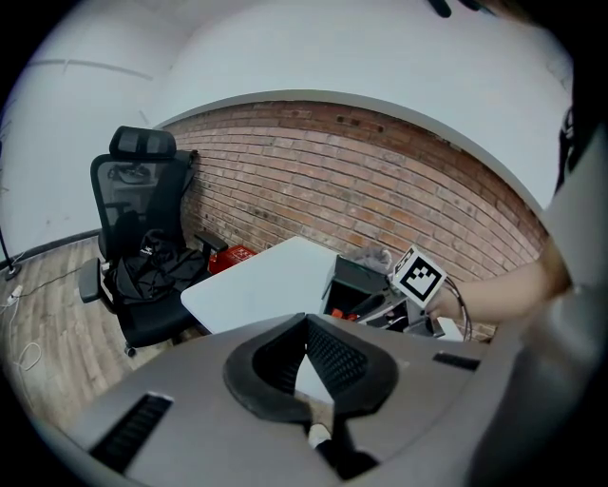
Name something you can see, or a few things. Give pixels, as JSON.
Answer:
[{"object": "black office chair", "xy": [142, 238]}]

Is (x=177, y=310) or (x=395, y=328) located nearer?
(x=395, y=328)

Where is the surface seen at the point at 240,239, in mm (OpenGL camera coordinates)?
(-431, 27, -930)

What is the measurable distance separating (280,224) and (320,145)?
0.46 metres

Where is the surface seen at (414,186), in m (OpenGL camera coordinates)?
(0.488, 0.249, -0.519)

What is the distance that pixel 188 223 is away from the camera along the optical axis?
3.758ft

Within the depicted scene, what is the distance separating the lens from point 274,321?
9.4 cm

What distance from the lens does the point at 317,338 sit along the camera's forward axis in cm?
8.9

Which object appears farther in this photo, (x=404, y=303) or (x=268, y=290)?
(x=268, y=290)

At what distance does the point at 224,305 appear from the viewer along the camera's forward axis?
25.4 cm

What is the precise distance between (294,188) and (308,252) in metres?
0.34

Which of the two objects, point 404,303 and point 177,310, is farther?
point 177,310

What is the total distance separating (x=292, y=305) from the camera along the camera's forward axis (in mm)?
320

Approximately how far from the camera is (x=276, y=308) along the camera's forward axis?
0.969 ft

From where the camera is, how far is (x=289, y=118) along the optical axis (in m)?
0.63

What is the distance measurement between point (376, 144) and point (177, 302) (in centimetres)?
113.8

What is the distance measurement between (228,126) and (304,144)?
0.63 m

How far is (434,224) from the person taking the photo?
0.52 meters
